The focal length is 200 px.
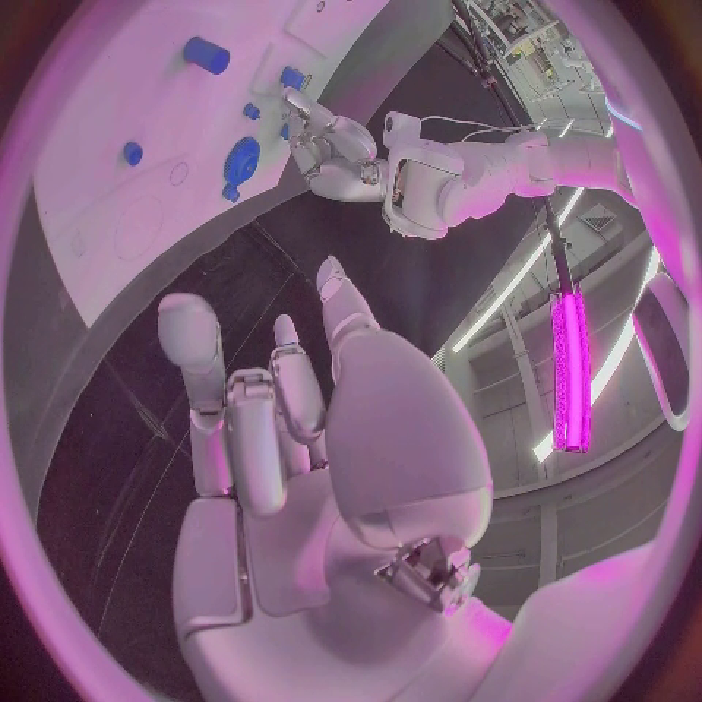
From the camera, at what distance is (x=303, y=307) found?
104.2 cm

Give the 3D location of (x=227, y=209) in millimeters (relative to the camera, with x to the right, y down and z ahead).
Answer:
(-198, -191, 267)

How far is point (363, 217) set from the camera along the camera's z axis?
0.929 metres

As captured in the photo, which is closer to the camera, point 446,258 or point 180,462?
point 180,462

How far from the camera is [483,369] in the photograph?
2480 mm

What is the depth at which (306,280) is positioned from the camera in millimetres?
1088

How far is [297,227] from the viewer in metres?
0.950

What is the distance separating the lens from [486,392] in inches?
95.68

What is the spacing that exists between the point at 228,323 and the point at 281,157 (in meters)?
0.621

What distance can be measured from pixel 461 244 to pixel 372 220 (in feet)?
1.788

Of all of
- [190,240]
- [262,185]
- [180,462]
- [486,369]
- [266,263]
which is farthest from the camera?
[486,369]

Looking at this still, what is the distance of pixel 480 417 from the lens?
2418mm

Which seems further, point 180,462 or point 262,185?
point 180,462

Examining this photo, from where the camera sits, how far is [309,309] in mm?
1052

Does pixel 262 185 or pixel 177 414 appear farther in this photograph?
pixel 177 414

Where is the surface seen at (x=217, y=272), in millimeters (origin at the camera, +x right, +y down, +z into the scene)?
(-559, -274, 736)

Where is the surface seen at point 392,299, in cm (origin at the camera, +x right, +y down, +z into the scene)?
(29.4, -24.9, 115.8)

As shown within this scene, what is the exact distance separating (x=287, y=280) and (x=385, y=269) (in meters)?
0.544

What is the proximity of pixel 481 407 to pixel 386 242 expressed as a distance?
2612 mm

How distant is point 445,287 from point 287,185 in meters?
1.039

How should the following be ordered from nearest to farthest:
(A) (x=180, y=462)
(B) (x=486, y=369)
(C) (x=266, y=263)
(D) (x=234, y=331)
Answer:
(A) (x=180, y=462), (D) (x=234, y=331), (C) (x=266, y=263), (B) (x=486, y=369)

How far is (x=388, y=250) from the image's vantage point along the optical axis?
101.4cm

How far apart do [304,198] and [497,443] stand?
10.184 feet
